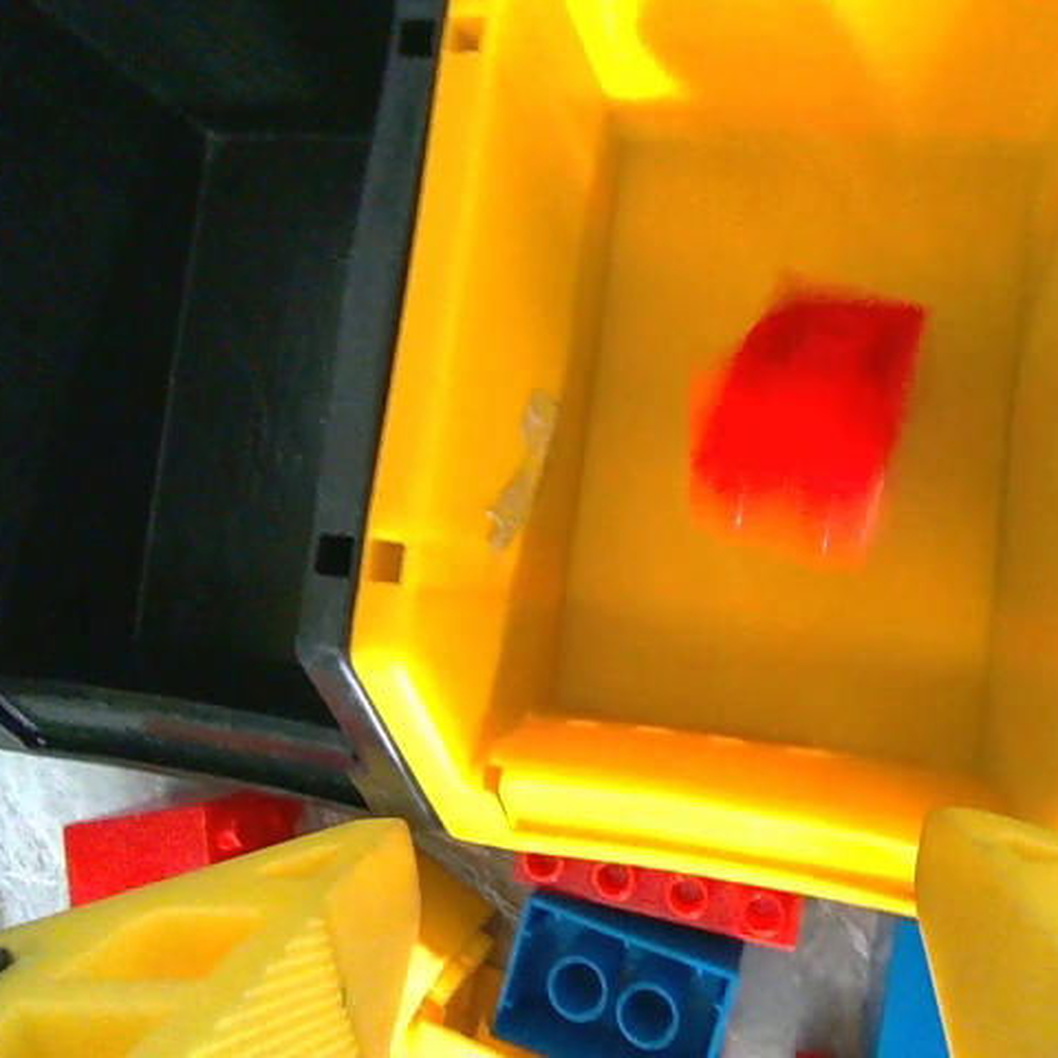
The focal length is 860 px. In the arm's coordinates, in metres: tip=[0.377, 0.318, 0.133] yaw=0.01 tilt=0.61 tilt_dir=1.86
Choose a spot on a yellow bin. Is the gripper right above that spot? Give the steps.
Yellow bin: at (468, 331)
Where the gripper would land: (739, 765)
Gap right in the picture ≈ -0.038 m
Gap up in the picture ≈ 0.075 m
Picture right, in the arm's axes = (cos(yaw), sin(yaw)) = (cos(0.01), sin(0.01)) = (1.000, 0.010)
Picture up, in the arm's axes = (-sin(yaw), cos(yaw)) = (-0.010, 1.000)
Move = gap right · picture right + gap up · picture up = -0.038 · (1.000, 0.010) + 0.075 · (-0.010, 1.000) = (-0.039, 0.075) m
Target = tip + move = (0.377, 0.318) + (-0.039, 0.075) = (0.338, 0.393) m
Length of the move = √((-0.039)² + 0.075²) = 0.085 m
Lined up (within 0.02 m)? 0.085 ≥ 0.02, so no
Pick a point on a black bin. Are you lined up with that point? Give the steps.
Black bin: at (192, 331)
Where the gripper would land: (739, 765)
Gap right in the picture ≈ -0.151 m
Gap up in the picture ≈ 0.113 m
Picture right, in the arm's axes = (cos(yaw), sin(yaw)) = (cos(0.01), sin(0.01)) = (1.000, 0.010)
Picture up, in the arm's axes = (-sin(yaw), cos(yaw)) = (-0.010, 1.000)
Move = gap right · picture right + gap up · picture up = -0.151 · (1.000, 0.010) + 0.113 · (-0.010, 1.000) = (-0.152, 0.111) m
Target = tip + move = (0.377, 0.318) + (-0.152, 0.111) = (0.225, 0.429) m
Length of the move = √((-0.152)² + 0.111²) = 0.188 m
Lined up (within 0.02 m)? 0.188 ≥ 0.02, so no
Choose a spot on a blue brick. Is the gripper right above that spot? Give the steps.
Blue brick: at (611, 992)
Where the gripper would land: (739, 765)
Gap right in the picture ≈ -0.032 m
Gap up in the picture ≈ -0.051 m
Picture right, in the arm's axes = (cos(yaw), sin(yaw)) = (cos(0.01), sin(0.01)) = (1.000, 0.010)
Picture up, in the arm's axes = (-sin(yaw), cos(yaw)) = (-0.010, 1.000)
Move = gap right · picture right + gap up · picture up = -0.032 · (1.000, 0.010) + (-0.051) · (-0.010, 1.000) = (-0.031, -0.051) m
Target = tip + move = (0.377, 0.318) + (-0.031, -0.051) = (0.346, 0.267) m
Length of the move = √((-0.031)² + (-0.051)²) = 0.060 m
Lined up (within 0.02 m)? 0.060 ≥ 0.02, so no
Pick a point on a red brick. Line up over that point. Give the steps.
Red brick: at (805, 424)
Where the gripper would land: (739, 765)
Gap right in the picture ≈ 0.016 m
Gap up in the picture ≈ 0.067 m
Picture right, in the arm's axes = (cos(yaw), sin(yaw)) = (cos(0.01), sin(0.01)) = (1.000, 0.010)
Picture up, in the arm's axes = (-sin(yaw), cos(yaw)) = (-0.010, 1.000)
Move = gap right · picture right + gap up · picture up = 0.016 · (1.000, 0.010) + 0.067 · (-0.010, 1.000) = (0.015, 0.067) m
Target = tip + move = (0.377, 0.318) + (0.015, 0.067) = (0.392, 0.385) m
Length of the move = √(0.015² + 0.067²) = 0.069 m
Lined up before moving (within 0.02 m)? 0.069 ≥ 0.02, so no
